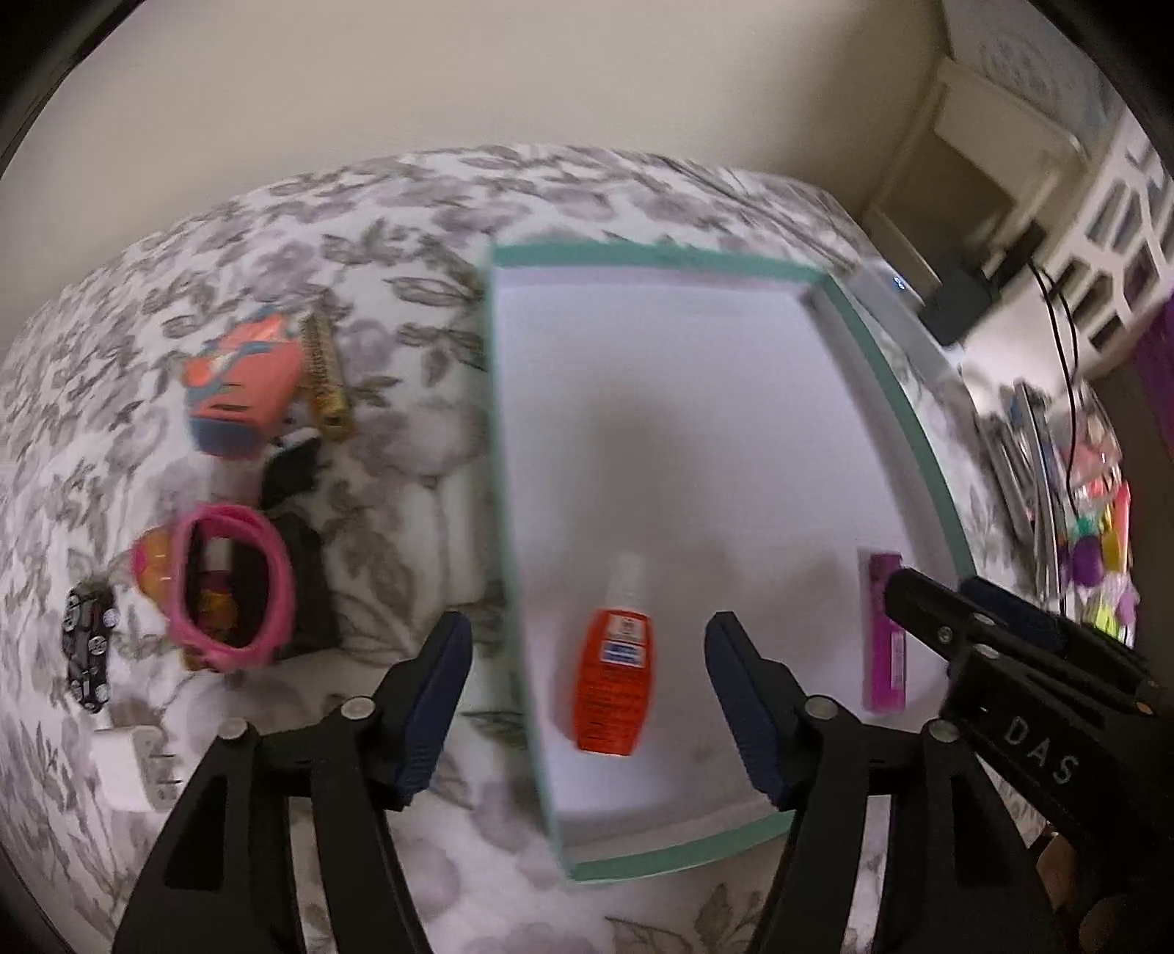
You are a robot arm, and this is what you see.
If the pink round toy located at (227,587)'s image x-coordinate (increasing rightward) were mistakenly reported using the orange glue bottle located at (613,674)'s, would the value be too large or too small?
too large
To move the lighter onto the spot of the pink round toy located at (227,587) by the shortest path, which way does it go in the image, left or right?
left
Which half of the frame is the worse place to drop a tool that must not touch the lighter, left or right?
right
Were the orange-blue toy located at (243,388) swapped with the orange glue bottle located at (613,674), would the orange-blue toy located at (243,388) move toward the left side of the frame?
no
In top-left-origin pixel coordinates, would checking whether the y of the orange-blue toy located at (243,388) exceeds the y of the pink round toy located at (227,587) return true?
no
